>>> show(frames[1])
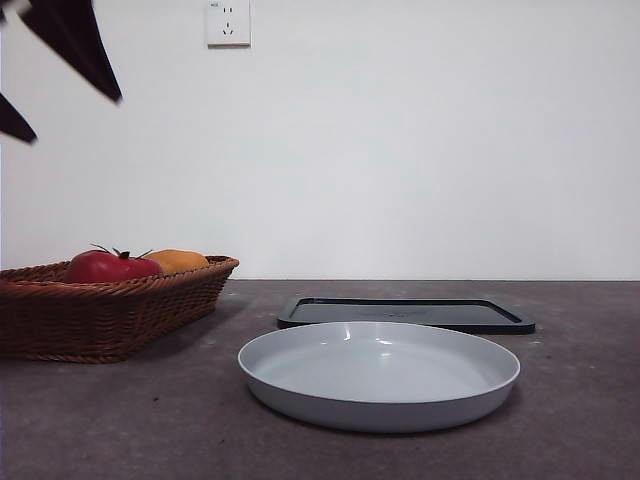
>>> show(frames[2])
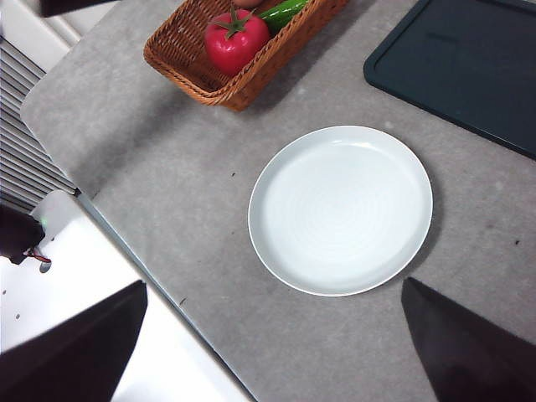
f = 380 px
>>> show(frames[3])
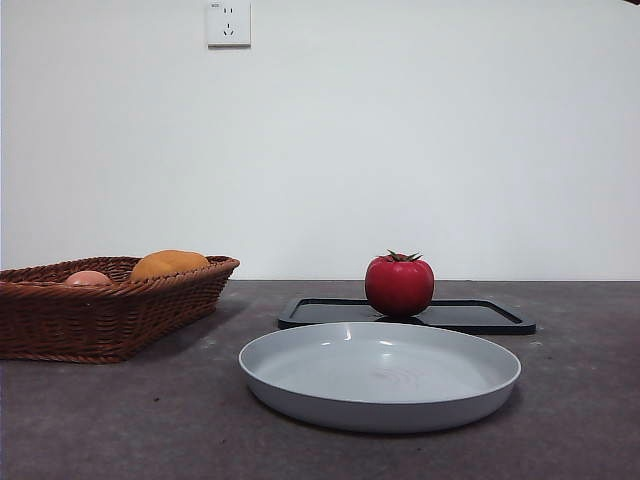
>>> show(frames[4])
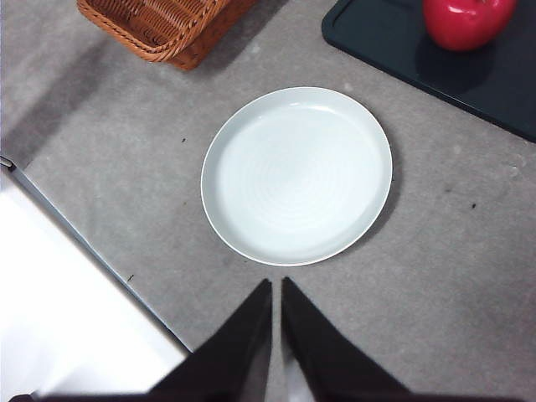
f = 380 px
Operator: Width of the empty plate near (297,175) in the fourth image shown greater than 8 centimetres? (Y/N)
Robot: Y
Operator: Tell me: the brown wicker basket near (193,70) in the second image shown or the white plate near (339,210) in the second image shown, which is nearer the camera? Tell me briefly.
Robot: the white plate
